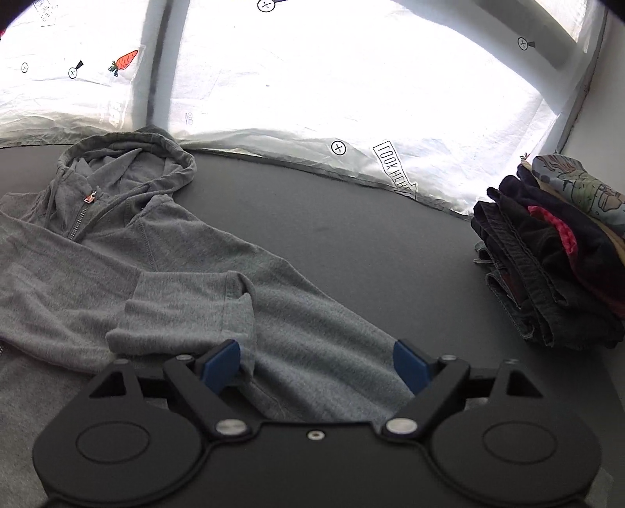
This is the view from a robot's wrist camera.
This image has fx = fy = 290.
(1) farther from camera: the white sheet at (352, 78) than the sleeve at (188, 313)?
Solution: yes
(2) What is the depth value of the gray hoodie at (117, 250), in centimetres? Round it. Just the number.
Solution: 24
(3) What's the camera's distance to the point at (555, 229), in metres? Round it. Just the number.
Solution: 0.27
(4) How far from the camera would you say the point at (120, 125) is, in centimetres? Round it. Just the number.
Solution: 42
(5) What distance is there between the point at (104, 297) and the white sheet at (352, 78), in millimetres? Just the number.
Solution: 485
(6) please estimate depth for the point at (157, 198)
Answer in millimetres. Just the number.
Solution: 282
